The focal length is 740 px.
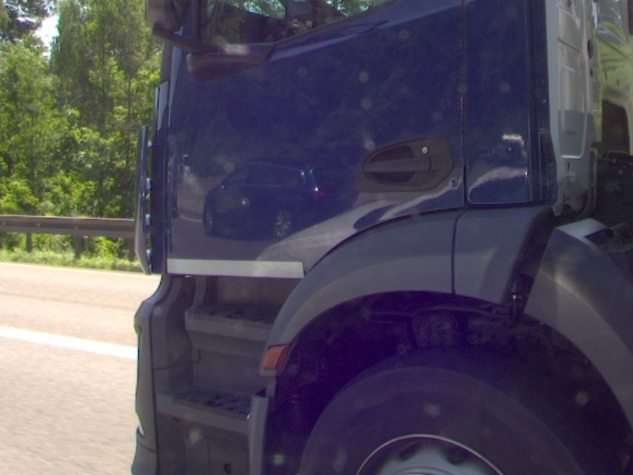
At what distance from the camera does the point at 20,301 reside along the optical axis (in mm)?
8920

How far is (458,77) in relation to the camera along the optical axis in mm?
2040

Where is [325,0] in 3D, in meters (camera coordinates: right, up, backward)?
(0.03, 0.78, -2.50)

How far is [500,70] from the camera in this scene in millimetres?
1958

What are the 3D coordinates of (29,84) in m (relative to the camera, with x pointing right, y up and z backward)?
(-11.75, 6.01, -29.98)

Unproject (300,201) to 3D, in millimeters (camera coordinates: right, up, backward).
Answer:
(-49, 110, -2334)

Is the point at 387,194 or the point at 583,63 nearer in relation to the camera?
the point at 583,63

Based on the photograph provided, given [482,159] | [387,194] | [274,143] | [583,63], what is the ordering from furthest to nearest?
1. [274,143]
2. [387,194]
3. [482,159]
4. [583,63]

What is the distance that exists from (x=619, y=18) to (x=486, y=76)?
0.42m

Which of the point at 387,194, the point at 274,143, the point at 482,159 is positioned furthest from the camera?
the point at 274,143

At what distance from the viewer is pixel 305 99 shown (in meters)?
2.30

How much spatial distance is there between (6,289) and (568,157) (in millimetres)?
9350

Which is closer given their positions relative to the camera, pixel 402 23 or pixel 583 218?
pixel 583 218

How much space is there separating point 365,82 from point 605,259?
2.93 ft

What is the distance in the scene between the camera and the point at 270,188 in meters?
2.39

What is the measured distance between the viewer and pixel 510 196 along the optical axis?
1.97 meters

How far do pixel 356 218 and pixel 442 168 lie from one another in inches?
12.6

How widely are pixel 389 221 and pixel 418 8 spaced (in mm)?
671

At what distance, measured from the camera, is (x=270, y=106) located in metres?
2.38

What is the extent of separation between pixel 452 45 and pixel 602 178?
520 mm

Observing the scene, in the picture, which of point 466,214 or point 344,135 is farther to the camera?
point 344,135

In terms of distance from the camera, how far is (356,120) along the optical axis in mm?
2205

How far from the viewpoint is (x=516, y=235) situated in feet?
6.14
